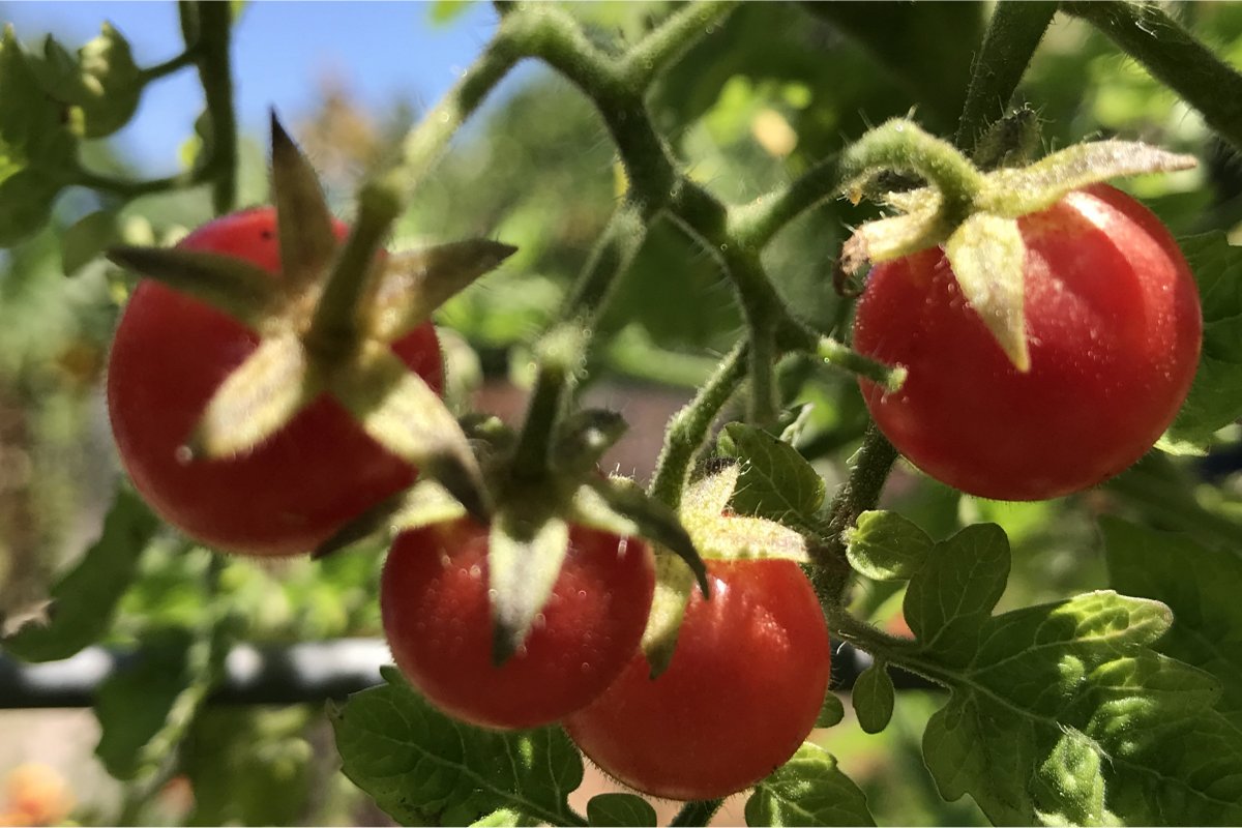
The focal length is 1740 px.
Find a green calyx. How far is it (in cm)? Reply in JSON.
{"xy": [331, 328], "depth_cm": 11.9}
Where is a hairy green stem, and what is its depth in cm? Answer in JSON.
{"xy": [695, 427], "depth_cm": 13.8}
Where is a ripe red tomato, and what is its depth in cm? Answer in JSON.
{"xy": [274, 468], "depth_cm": 12.0}
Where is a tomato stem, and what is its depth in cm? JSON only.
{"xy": [850, 511], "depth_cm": 14.8}
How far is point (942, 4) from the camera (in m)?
0.198
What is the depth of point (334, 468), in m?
0.122
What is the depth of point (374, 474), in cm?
12.3
